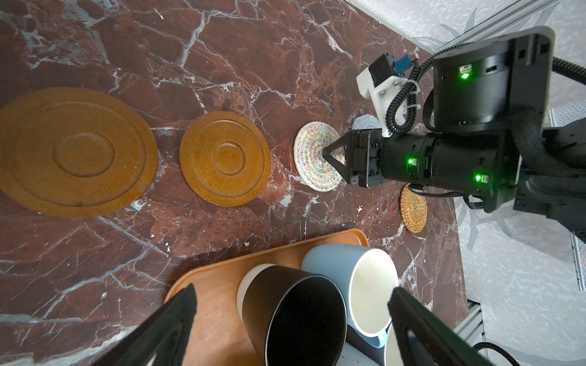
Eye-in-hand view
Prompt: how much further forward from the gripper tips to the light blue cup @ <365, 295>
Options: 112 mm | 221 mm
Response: 112 mm

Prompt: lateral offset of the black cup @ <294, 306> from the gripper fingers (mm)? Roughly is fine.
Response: Right by 4 mm

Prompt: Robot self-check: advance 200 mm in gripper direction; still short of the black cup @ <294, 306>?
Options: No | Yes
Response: No

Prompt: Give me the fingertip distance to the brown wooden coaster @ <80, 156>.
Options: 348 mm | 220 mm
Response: 220 mm

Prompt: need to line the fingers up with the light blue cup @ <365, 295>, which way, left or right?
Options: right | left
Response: right

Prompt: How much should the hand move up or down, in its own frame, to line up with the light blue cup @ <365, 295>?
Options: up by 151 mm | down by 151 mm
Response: down by 151 mm

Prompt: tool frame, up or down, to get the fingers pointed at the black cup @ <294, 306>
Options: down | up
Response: down

